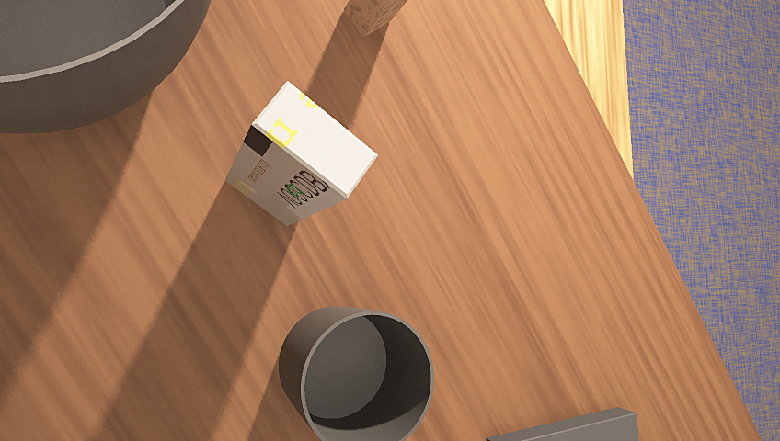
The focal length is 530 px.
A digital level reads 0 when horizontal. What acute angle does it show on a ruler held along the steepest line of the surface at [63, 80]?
90 deg
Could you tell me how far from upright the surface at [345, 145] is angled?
90 deg
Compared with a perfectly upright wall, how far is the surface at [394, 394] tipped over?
1 deg
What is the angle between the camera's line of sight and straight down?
22 deg
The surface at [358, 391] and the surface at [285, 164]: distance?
11 centimeters
